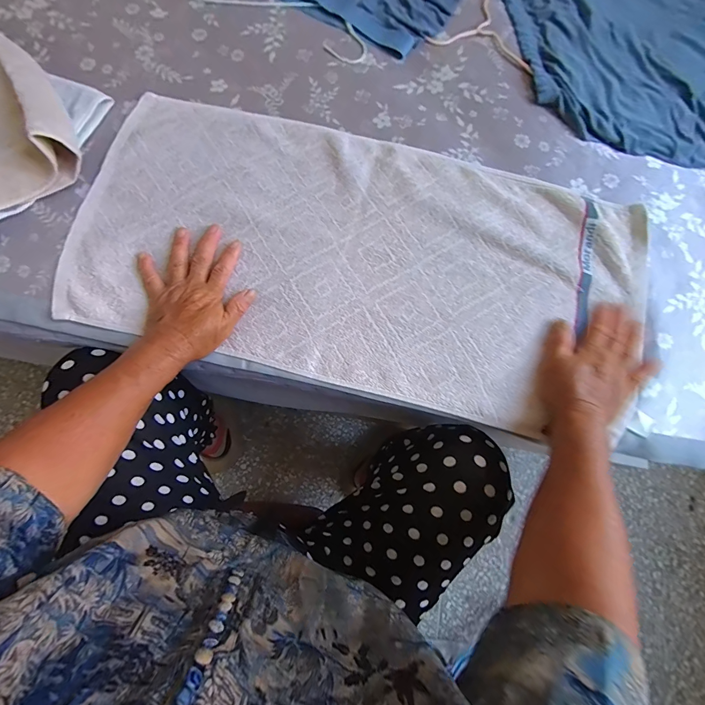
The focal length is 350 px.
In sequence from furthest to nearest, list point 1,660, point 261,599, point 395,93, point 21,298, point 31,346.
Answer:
point 31,346 → point 395,93 → point 21,298 → point 261,599 → point 1,660

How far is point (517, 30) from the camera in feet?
1.696

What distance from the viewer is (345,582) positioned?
0.298m

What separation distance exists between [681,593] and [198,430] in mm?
1112

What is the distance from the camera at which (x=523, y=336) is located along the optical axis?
0.416 m

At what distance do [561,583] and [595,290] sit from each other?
33.0cm

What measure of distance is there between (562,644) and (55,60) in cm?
85.6

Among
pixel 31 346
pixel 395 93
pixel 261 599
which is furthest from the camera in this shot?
pixel 31 346

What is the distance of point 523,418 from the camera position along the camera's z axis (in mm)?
409

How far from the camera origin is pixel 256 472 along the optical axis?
0.837 metres

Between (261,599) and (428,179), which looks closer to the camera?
(261,599)

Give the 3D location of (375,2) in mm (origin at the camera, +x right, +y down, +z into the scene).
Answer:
(35, -522, 521)

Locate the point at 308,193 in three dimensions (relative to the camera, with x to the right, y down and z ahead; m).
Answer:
(-0.057, -0.205, 0.450)

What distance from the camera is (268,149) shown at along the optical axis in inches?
18.09

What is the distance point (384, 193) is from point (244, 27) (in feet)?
1.111

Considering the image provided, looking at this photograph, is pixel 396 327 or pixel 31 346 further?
pixel 31 346

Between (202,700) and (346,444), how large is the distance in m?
0.673

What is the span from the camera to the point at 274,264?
16.80 inches

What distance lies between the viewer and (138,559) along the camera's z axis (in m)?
0.275

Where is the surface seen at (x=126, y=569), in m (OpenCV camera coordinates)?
(-0.168, 0.161, 0.260)

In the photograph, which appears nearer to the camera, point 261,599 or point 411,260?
point 261,599

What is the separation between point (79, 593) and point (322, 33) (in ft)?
2.279

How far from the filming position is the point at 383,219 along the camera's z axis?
0.441 meters
